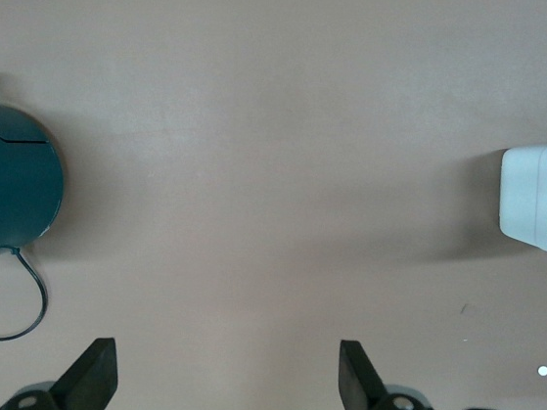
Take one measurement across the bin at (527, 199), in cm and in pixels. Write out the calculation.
Physical span ≈ 13.8 cm
Edges: (530, 147), (530, 244)
Apparent span = 244 - 147 = 97 px
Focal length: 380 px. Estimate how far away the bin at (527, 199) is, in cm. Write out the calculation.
Distance = focal length * physical span / apparent span = 380 * 13.8 / 97 = 54.1 cm
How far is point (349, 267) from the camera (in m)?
0.633
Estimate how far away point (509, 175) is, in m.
0.568
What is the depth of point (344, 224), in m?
0.620
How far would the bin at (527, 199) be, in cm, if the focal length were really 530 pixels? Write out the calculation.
Distance = focal length * physical span / apparent span = 530 * 13.8 / 97 = 75.4 cm
